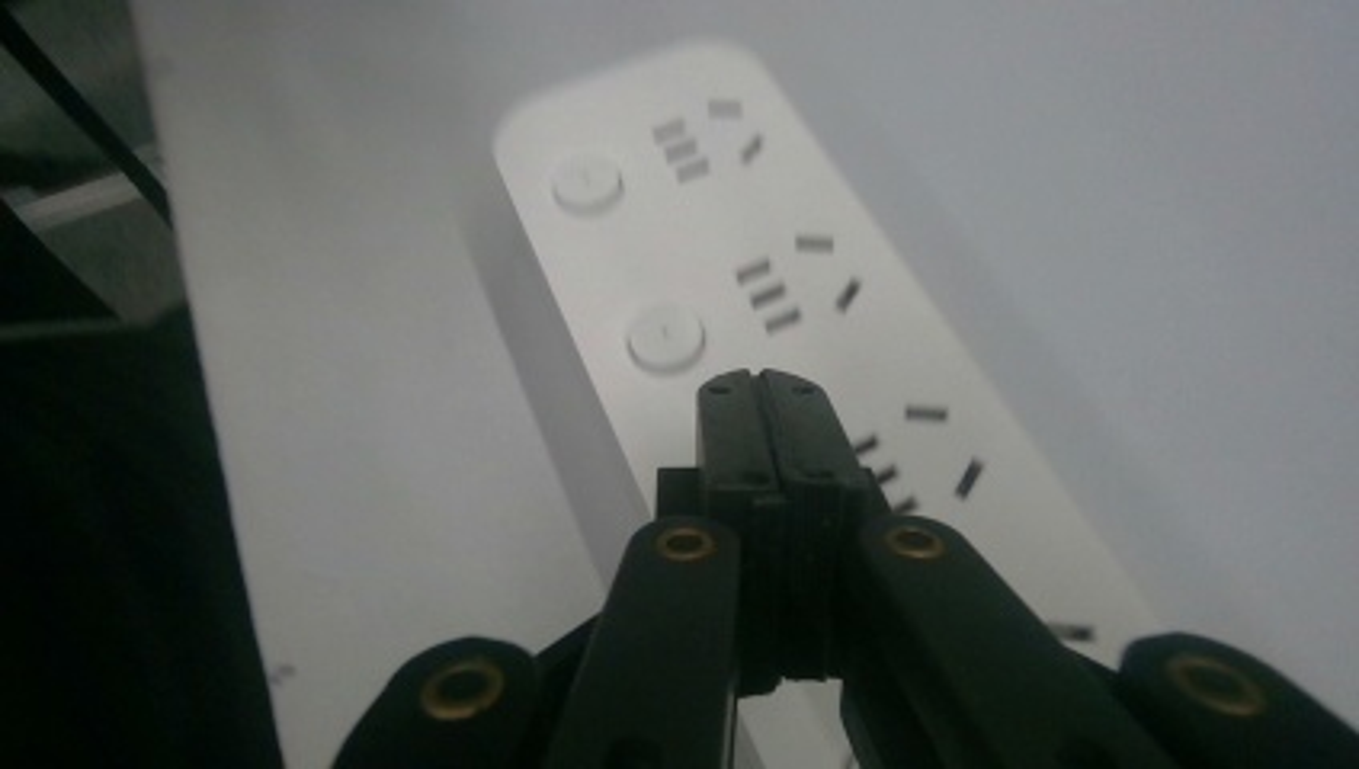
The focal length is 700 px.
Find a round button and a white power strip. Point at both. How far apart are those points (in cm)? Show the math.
Round button: at (668, 328), depth: about 13.5 cm
White power strip: at (722, 267), depth: about 14.2 cm
Difference across the image: about 1.7 cm
Depth difference = 14.2 - 13.5 = 0.7 cm
Straight-line distance = sqrt(difference across the image^2 + depth difference^2) = sqrt(1.7^2 + 0.7^2) = 1.8 cm
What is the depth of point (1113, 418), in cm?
15.9
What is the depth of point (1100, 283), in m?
0.17
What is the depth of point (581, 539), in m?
0.15
